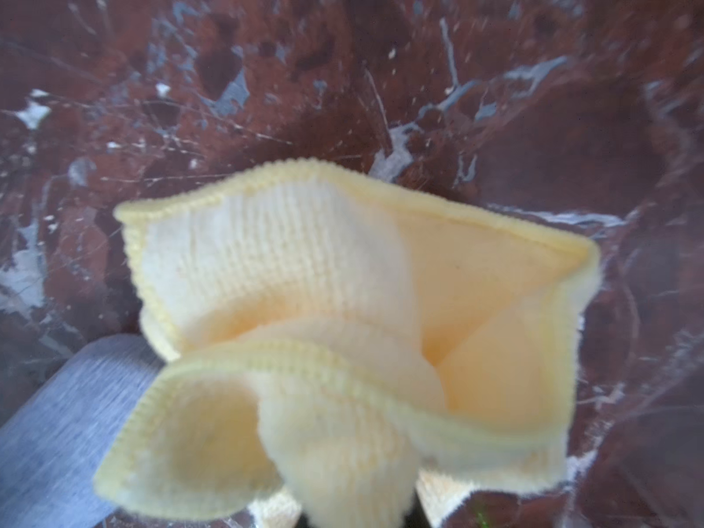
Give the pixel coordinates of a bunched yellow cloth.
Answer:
(350, 329)

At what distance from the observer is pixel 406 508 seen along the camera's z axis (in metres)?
0.063

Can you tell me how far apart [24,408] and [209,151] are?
0.123 metres

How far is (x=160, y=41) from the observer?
0.107 metres

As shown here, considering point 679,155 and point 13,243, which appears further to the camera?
point 13,243

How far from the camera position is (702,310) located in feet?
0.439

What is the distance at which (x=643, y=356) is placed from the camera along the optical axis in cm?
14.4

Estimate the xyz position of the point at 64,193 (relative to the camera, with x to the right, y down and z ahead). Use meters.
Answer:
(-0.120, -0.028, 0.128)

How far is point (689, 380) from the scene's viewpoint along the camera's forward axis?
0.148 metres

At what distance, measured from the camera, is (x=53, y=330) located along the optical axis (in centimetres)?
15.3

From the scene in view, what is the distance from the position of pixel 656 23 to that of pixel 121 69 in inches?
7.43

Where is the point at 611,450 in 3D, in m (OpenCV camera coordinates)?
(0.152, 0.101, 0.167)

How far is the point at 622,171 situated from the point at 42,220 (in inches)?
9.58

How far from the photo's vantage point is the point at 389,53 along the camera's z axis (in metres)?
0.105

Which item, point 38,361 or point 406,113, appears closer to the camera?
point 406,113

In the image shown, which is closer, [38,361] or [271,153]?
[271,153]

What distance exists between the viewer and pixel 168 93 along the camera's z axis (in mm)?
113

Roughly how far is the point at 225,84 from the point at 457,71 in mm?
85
